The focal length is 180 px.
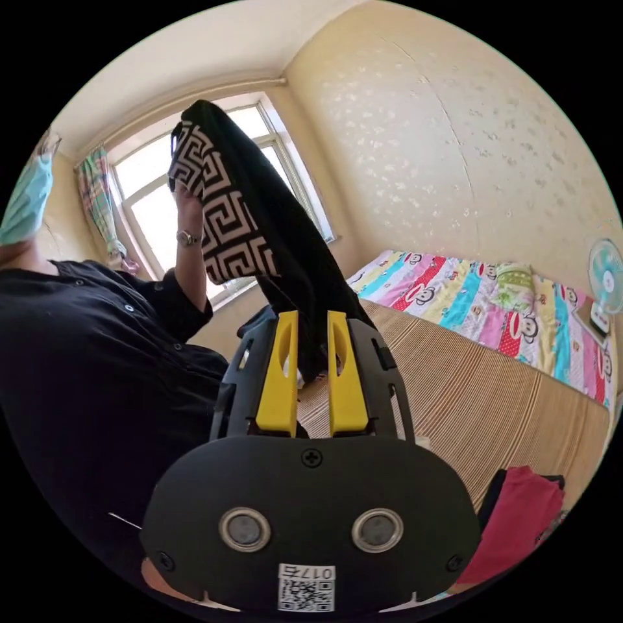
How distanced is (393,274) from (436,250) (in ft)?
1.559

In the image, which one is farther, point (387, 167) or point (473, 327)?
point (387, 167)

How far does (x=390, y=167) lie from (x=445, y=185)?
50.0 cm

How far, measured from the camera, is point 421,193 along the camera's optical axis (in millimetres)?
1076

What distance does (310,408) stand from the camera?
75.1 centimetres

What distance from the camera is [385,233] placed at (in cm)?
165.8

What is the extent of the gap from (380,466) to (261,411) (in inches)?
1.83

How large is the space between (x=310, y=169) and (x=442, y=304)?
1.842 m

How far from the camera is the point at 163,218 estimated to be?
4.295ft

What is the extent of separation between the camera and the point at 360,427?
0.059 metres

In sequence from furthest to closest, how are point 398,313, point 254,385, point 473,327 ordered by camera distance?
point 398,313 → point 473,327 → point 254,385

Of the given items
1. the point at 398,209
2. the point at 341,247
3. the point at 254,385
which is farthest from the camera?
the point at 341,247

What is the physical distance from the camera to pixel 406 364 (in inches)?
28.58

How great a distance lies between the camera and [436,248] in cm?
127.2

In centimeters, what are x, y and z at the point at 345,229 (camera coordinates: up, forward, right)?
(105.2, 195.9, 40.1)

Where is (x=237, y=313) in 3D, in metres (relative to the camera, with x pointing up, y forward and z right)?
(0.057, 1.771, -0.753)

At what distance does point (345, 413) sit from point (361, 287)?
1433mm

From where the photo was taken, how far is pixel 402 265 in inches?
55.35

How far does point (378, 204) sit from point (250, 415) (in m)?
1.965

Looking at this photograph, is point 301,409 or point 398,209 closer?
point 301,409

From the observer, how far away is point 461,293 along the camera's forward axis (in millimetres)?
872

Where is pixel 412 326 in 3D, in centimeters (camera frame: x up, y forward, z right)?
(-3.6, 87.9, 53.7)
